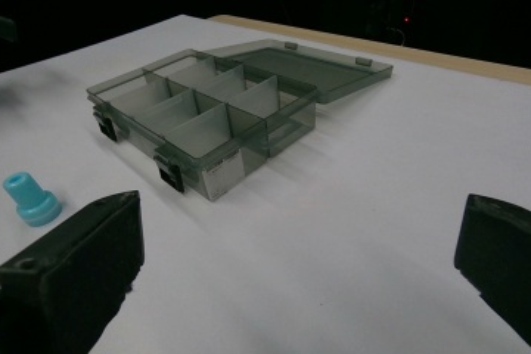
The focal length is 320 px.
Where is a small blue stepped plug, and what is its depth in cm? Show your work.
Location: (30, 198)
Edges: (8, 177), (52, 220)
Size in pixels = √((52 - 8)² + (220 - 177)²) = 62 px
Real size ≈ 4.2 cm
Distance from the camera = focal length × real size / size in pixels = 320 × 4.2 / 62 = 21.7 cm
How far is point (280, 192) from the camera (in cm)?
24.1
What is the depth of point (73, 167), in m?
0.30
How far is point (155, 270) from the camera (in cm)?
20.0
